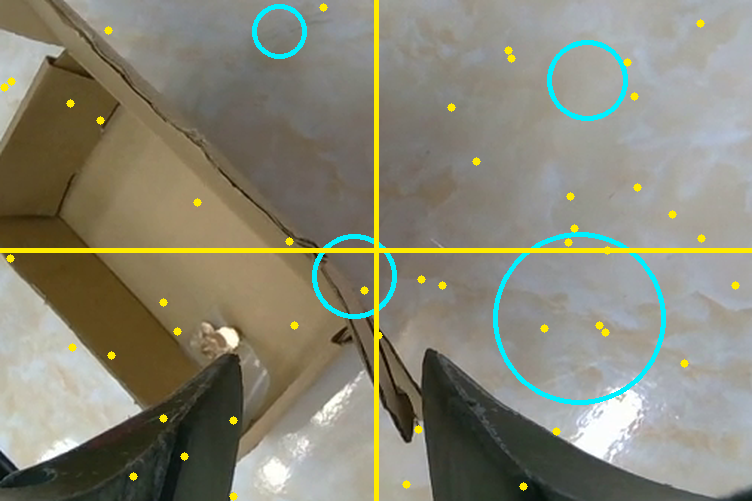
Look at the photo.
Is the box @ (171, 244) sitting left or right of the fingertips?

left

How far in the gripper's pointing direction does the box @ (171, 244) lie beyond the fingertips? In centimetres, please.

14.3 centimetres

